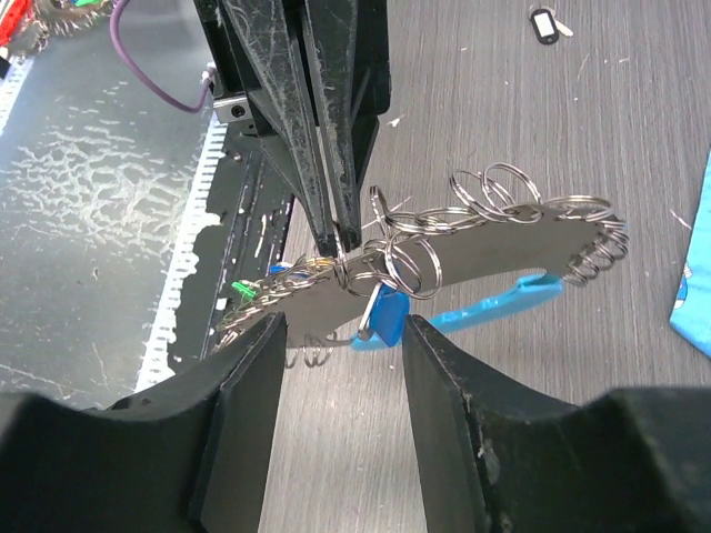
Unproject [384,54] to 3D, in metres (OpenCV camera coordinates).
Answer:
(0.015, -0.090, 0.180)

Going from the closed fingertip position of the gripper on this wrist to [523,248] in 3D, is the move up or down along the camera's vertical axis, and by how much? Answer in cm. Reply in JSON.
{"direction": "up", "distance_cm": 2.6}

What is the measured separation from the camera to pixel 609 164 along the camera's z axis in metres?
0.421

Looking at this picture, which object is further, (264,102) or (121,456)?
(264,102)

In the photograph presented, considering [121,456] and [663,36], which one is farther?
[663,36]

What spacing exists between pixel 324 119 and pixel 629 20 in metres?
0.507

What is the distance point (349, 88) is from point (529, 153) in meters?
0.361

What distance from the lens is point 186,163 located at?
528mm

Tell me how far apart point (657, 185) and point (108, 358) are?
22.72 inches

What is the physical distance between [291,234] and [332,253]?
0.331 meters

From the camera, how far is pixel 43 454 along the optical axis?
0.038 metres

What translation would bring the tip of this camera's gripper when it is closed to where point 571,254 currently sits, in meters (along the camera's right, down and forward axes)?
(0.089, -0.024, 0.020)

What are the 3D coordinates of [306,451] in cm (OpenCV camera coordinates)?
(-3.9, 16.3, 39.5)

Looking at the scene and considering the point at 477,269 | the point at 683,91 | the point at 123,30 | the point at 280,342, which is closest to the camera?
the point at 280,342

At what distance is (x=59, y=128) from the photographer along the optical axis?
596mm

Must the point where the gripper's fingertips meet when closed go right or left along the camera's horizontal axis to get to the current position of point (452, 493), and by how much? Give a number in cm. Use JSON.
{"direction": "right", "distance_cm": 2.1}

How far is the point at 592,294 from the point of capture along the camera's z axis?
1.267 ft

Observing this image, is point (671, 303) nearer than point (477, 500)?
No

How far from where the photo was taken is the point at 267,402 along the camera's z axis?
0.117 meters

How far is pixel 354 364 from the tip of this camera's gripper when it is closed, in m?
0.270

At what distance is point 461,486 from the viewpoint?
2.92 inches

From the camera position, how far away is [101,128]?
1.896 feet

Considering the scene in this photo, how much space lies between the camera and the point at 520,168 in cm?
44.0

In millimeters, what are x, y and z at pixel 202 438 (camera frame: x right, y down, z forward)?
(-23, 26, 67)

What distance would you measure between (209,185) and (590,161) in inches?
16.15

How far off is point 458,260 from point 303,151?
0.218 feet

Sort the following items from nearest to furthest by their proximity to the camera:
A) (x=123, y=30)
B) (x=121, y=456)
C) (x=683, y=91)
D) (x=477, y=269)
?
1. (x=121, y=456)
2. (x=477, y=269)
3. (x=683, y=91)
4. (x=123, y=30)
